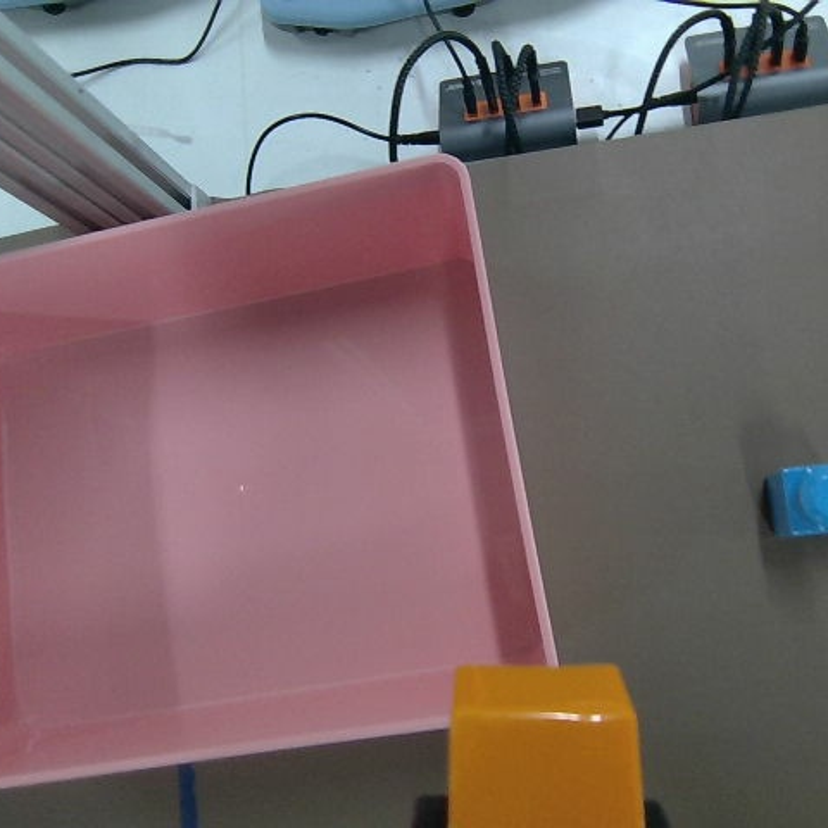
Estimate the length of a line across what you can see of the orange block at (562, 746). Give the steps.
Real size: about 3.3 cm
Endpoints: (449, 746), (640, 746)
Apparent size = 640 - 449 = 191 px
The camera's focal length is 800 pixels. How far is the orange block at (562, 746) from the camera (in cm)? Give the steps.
Distance = focal length * real size / apparent size = 800 * 3.3 / 191 = 13.8 cm
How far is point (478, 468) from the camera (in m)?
0.432
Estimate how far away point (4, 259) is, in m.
0.386
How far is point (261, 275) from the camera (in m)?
0.438
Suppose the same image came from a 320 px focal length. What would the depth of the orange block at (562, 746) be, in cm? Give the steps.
Distance = focal length * real size / apparent size = 320 * 3.3 / 191 = 5.5 cm
